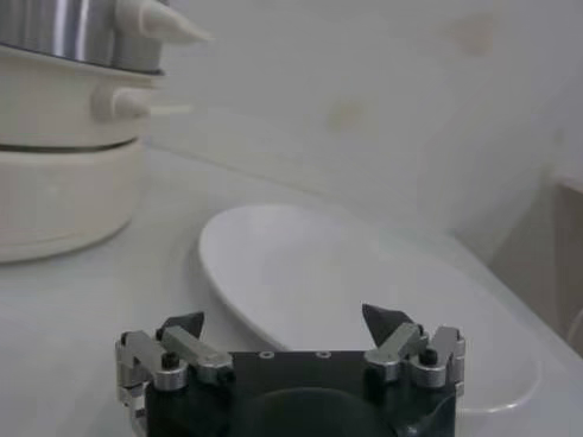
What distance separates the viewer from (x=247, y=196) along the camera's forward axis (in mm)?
585

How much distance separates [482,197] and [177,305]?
2.053 feet

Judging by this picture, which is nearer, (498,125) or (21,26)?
(21,26)

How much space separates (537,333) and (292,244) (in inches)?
11.44

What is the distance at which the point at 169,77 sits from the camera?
0.638m

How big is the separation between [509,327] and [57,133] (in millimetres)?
413

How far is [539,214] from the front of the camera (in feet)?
2.447

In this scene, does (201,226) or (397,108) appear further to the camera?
(397,108)

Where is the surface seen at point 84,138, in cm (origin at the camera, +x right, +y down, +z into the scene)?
(-14.8, -5.7, 27.1)

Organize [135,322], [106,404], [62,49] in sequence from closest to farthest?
[106,404] → [62,49] → [135,322]

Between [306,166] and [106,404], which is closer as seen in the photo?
[106,404]

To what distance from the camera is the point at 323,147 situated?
68.9cm

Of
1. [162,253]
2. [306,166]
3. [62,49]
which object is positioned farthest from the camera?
[306,166]

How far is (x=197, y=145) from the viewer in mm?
678

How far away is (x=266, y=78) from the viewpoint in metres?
0.647

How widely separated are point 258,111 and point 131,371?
55.7 cm

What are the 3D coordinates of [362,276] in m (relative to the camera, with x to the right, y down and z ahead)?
(0.077, 0.063, 0.432)

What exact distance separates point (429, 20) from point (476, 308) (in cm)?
45.8

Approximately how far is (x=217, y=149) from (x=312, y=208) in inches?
7.92

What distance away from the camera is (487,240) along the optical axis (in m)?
0.761

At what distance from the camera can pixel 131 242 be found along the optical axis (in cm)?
35.7

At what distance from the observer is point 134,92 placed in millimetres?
273

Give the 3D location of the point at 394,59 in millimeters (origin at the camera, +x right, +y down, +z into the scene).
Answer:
(166, -256, 645)
